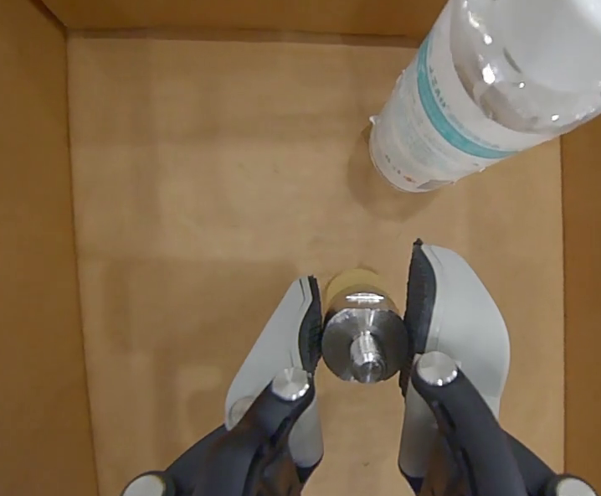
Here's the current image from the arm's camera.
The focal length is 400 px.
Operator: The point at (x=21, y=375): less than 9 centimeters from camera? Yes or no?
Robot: no
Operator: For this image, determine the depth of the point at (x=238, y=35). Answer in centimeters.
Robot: 16.9 centimeters
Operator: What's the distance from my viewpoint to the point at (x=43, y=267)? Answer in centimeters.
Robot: 14.6 centimeters
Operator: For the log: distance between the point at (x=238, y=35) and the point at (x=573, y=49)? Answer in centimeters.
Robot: 13.9 centimeters
